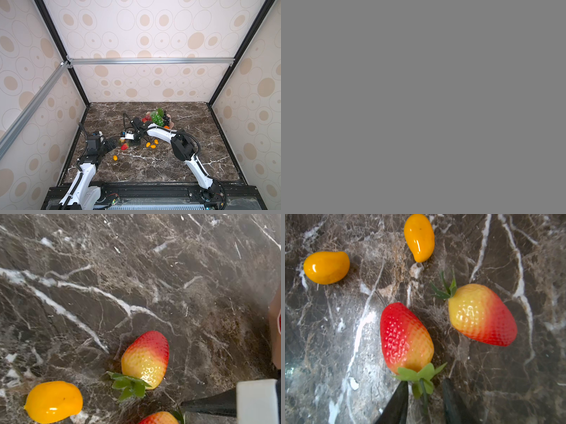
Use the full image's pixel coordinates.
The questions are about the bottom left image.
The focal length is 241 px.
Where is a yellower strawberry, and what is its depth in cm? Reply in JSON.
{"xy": [146, 358], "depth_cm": 20.0}
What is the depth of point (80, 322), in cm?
20.6
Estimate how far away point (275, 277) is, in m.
0.433
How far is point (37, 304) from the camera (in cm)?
18.8
